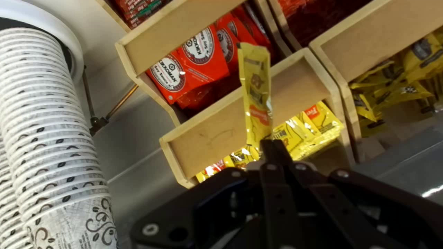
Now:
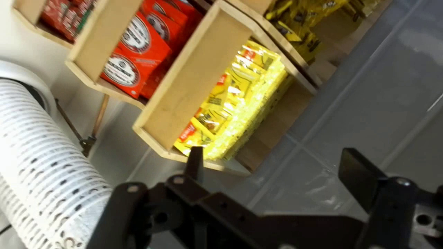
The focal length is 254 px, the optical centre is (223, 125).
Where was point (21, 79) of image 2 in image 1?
[60, 37]
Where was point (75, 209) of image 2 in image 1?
[62, 199]
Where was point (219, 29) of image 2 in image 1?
[293, 77]
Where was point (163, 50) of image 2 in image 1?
[220, 70]
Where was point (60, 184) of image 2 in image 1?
[57, 165]
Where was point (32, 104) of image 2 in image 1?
[62, 67]
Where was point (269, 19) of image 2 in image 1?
[352, 88]
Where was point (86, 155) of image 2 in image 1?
[92, 135]
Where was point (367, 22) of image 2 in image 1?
[434, 119]
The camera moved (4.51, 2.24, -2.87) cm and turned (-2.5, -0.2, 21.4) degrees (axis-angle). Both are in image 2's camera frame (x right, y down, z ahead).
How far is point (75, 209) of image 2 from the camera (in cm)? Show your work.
Same point in image 1: (62, 199)
Lens distortion: small
Corrected for the turn = (62, 199) rotated by (2.5, 0.2, -21.4) degrees = (101, 239)
Shift in y = 239 - 209 = 30 px
Pixels from centre = 239 - 125 = 114 px
Depth = (focal length · move down - pixels from centre · move ahead) / shift = (254 · 2.24 - 114 · (-2.87)) / 30 = (568.96 - (-327.18)) / 30 = 896.14 / 30 = 29.9 cm
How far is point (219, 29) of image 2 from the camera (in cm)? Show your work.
Same point in image 1: (293, 77)
Lens distortion: small
Corrected for the turn = (293, 77) rotated by (2.5, 0.2, -21.4) degrees = (270, 43)
Shift in x = 270 - 219 = 51 px
Pixels from centre = 270 - 223 = 47 px
Depth = (focal length · move right - pixels from centre · move ahead) / shift = (254 · 4.51 - 47 · (-2.87)) / 51 = (1145.54 - (-134.89)) / 51 = 1280.43 / 51 = 25.1 cm
